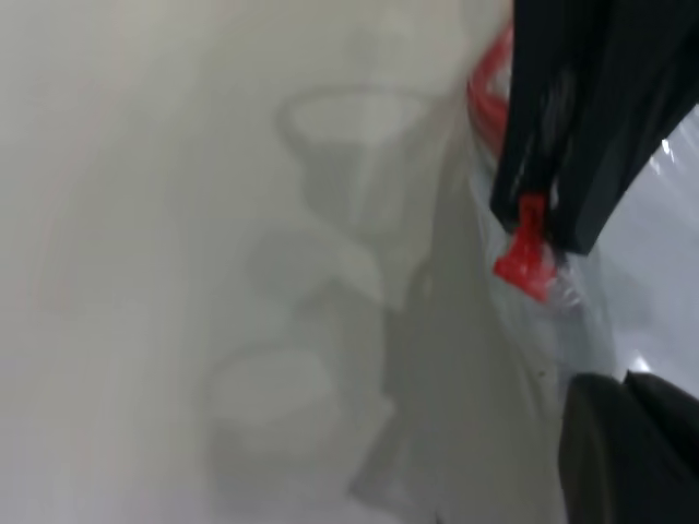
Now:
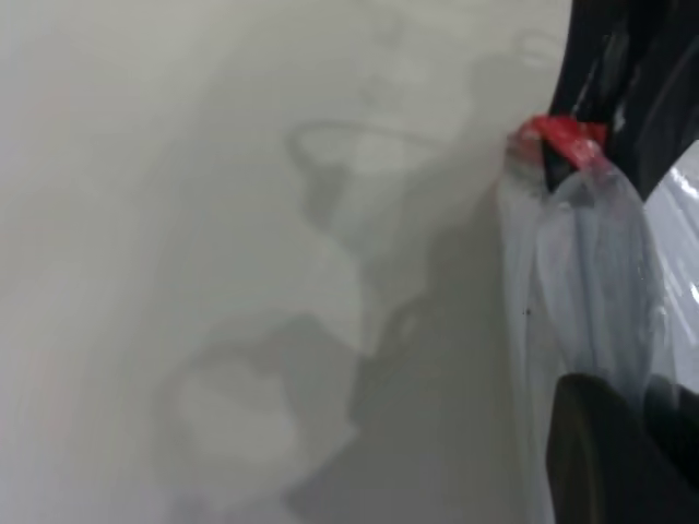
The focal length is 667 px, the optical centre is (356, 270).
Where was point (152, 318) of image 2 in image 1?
[162, 276]
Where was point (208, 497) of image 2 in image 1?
[237, 430]
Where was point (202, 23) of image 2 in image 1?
out of view
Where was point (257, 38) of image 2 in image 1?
out of view
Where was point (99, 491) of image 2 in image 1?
[140, 438]
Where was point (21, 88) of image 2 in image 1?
[1, 68]
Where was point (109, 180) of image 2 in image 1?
[100, 148]
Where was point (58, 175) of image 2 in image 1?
[51, 150]
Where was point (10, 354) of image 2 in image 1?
[39, 327]
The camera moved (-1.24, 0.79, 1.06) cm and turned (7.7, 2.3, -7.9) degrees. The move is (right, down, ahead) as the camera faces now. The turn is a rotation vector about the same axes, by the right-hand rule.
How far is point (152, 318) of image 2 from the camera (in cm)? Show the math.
Same point in image 1: (162, 276)
Lens distortion: small
Corrected for the turn = (162, 276) rotated by (-7.7, -2.3, 7.9) degrees = (126, 337)
Shift in x = 126 − 152 = -26 px
Pixels from centre = 126 − 356 = -230 px
Depth = (focal length × move right − pixels from centre × move ahead) / shift = (667 × (-1.24) − (-230) × 1.06) / (-26) = (-827.08 − (-243.8)) / (-26) = -583.28 / (-26) = 22.4 cm
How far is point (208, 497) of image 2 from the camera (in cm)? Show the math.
Same point in image 1: (237, 430)
Lens distortion: small
Corrected for the turn = (237, 430) rotated by (-7.7, -2.3, 7.9) degrees = (175, 509)
Shift in x = 175 − 208 = -33 px
Pixels from centre = 175 − 356 = -181 px
Depth = (focal length × move right − pixels from centre × move ahead) / shift = (667 × (-1.24) − (-181) × 1.06) / (-33) = (-827.08 − (-191.86)) / (-33) = -635.22 / (-33) = 19.2 cm
